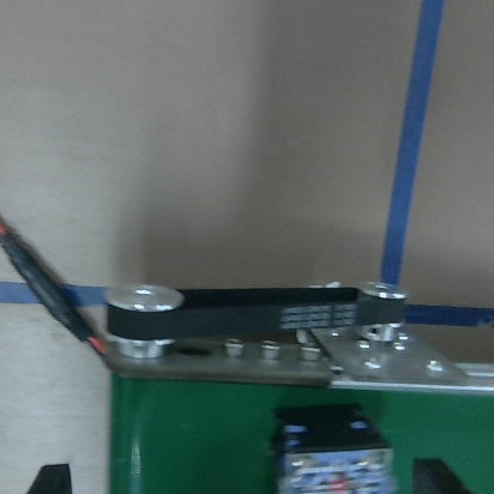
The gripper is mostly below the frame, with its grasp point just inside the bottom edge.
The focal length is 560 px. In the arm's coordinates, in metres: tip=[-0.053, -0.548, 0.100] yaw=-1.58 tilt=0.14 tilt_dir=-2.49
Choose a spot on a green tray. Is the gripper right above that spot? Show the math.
Green tray: at (192, 473)
Spot straight below the gripper: (219, 408)
Gap right in the image ≈ -0.011 m
Gap up in the image ≈ -0.026 m
Image right, in the arm's axes = (cos(yaw), sin(yaw)) = (cos(-1.58), sin(-1.58)) = (-0.009, -1.000)
Image up, in the arm's axes = (-sin(yaw), cos(yaw)) = (1.000, -0.009)
Move = gap right × image right + gap up × image up = -0.011 × (-0.009, -1.000) + (-0.026) × (1.000, -0.009) = (-0.026, 0.011) m
Goal = tip + move = (-0.053, -0.548) + (-0.026, 0.011) = (-0.079, -0.537) m
Distance to move = √((-0.026)² + 0.011²) = 0.028 m
Lined up (within 0.02 m)? 0.028 ≥ 0.02, so no
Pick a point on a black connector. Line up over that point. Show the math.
Black connector: at (48, 290)
Spot straight below the gripper: (219, 408)
Gap right in the image ≈ -0.069 m
Gap up in the image ≈ 0.030 m
Image right, in the arm's axes = (cos(yaw), sin(yaw)) = (cos(-1.58), sin(-1.58)) = (-0.009, -1.000)
Image up, in the arm's axes = (-sin(yaw), cos(yaw)) = (1.000, -0.009)
Move = gap right × image right + gap up × image up = -0.069 × (-0.009, -1.000) + 0.030 × (1.000, -0.009) = (0.031, 0.069) m
Goal = tip + move = (-0.053, -0.548) + (0.031, 0.069) = (-0.022, -0.479) m
Distance to move = √(0.031² + 0.069²) = 0.076 m
Lined up to begin with (within 0.02 m)? 0.076 ≥ 0.02, so no
